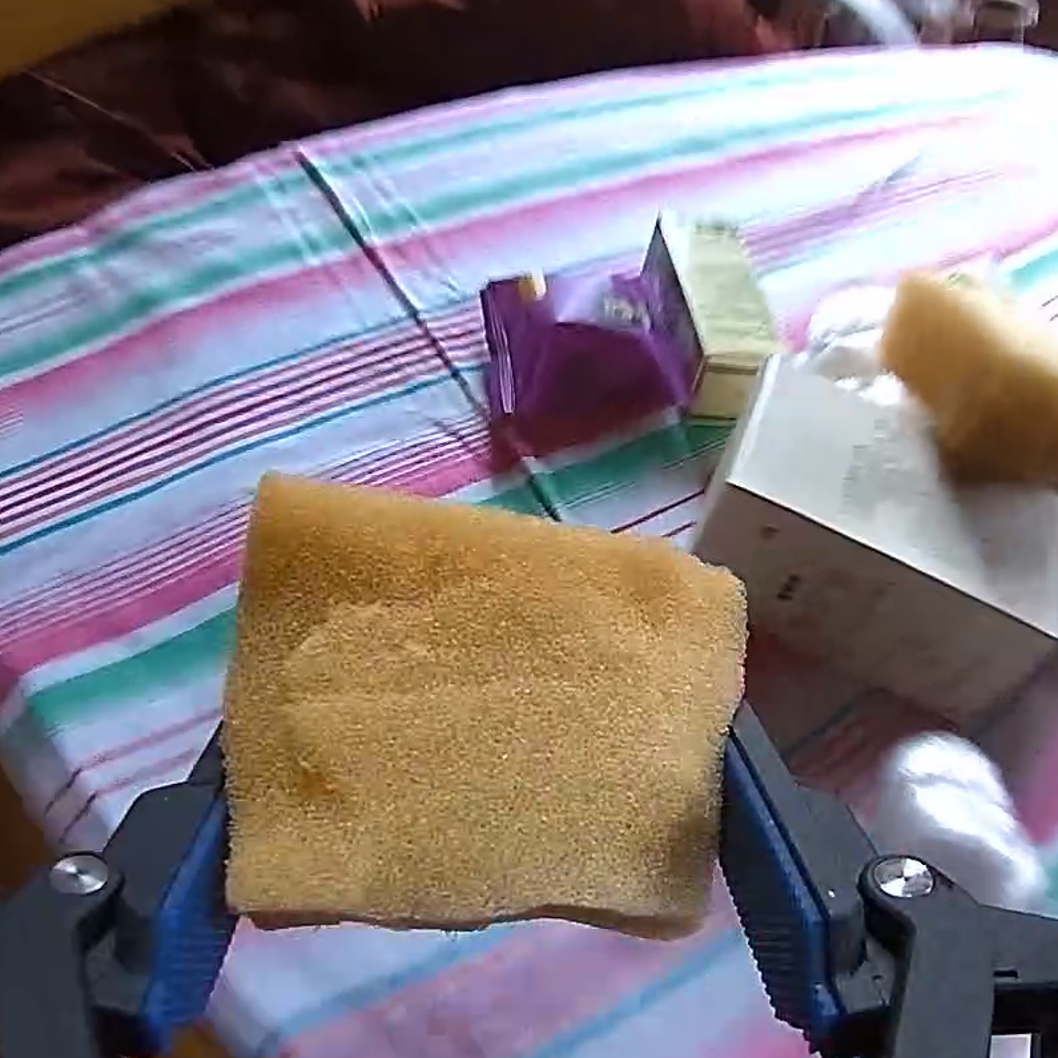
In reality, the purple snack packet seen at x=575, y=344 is 5.4 centimetres wide.
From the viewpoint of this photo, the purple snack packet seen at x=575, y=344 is 23.8 centimetres away.
